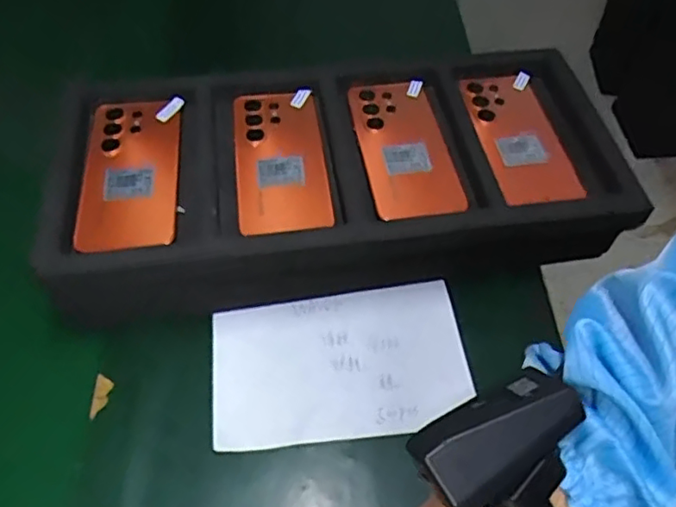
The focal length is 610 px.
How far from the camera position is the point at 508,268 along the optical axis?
0.569 meters

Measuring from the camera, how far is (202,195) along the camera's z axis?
49.9cm

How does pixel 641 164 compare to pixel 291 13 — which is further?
pixel 641 164

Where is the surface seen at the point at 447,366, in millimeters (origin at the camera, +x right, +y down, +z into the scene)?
(92, 95, 511)

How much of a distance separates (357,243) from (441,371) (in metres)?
0.131

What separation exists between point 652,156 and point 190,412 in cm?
166.4

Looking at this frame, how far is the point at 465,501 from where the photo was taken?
0.237 metres

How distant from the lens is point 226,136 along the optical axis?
1.786 ft

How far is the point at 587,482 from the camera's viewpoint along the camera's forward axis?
260 millimetres

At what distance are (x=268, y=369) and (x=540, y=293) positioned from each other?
25.8cm

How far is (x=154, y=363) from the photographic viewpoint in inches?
19.68

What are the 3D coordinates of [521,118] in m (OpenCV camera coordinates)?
(0.171, -0.126, 0.568)

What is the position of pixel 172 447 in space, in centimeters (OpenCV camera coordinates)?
(-12.4, 14.5, 45.4)

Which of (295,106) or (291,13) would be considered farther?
(291,13)

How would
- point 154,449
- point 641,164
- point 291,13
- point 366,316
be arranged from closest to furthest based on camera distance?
point 154,449 → point 366,316 → point 291,13 → point 641,164

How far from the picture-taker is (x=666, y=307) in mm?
260

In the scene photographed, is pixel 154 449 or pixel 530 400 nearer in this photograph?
pixel 530 400

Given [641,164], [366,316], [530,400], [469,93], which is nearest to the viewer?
[530,400]

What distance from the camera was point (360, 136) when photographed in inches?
21.78

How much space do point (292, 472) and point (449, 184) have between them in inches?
10.45

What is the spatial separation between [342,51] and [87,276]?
2.634 ft

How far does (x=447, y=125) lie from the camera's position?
55.8 centimetres

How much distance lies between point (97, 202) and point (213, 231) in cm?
10.5
